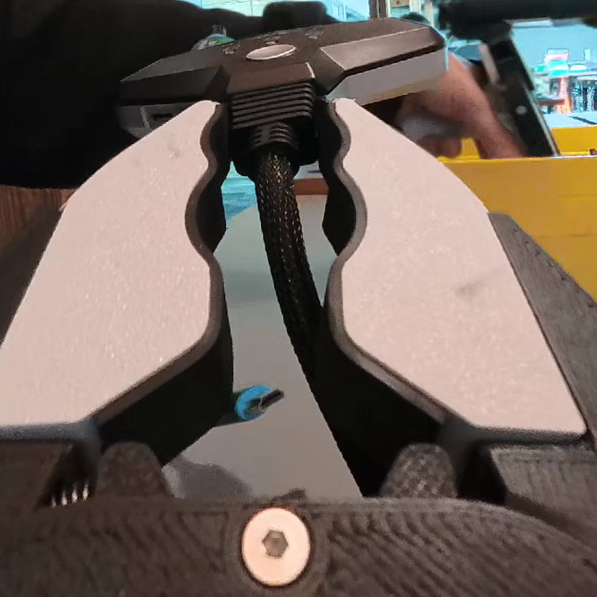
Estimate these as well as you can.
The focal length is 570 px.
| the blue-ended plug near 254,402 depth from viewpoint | 0.312 m |
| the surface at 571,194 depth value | 0.359 m |
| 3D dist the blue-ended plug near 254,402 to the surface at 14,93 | 0.272 m |
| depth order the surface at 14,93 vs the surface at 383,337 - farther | the surface at 14,93 |
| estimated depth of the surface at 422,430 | 0.072 m |
